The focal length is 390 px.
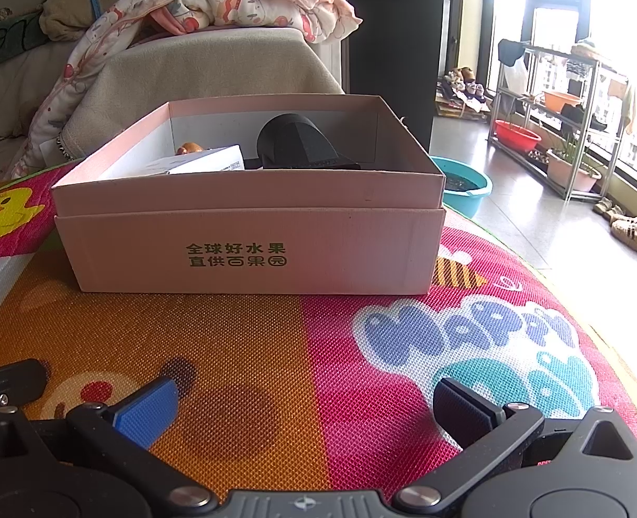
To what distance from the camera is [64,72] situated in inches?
17.12

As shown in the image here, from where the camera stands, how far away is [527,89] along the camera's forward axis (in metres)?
2.122

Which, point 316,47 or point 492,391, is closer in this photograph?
point 492,391

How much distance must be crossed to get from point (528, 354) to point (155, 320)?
190mm

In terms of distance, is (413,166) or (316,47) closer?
(413,166)

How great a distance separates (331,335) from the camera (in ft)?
0.591

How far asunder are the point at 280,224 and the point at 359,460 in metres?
0.107

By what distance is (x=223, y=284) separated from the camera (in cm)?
19.6

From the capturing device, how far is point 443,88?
3.034 metres

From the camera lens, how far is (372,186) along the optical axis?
17.0 cm

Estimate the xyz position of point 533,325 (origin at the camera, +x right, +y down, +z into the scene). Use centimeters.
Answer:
(12.1, 3.5, 19.2)

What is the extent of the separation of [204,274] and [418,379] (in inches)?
4.55

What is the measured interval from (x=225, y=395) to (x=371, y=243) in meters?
0.096

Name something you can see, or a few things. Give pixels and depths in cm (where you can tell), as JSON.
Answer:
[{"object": "metal rack", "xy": [561, 120]}, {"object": "play mat", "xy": [247, 355], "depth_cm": 16.8}, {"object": "white carton", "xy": [208, 162], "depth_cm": 23.2}, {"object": "pink cardboard box", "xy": [258, 256], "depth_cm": 18.7}]

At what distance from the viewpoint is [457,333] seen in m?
0.182

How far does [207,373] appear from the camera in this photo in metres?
0.158

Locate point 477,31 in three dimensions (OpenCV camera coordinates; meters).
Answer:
(1.491, -2.160, 3.003)

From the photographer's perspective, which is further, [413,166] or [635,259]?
[635,259]
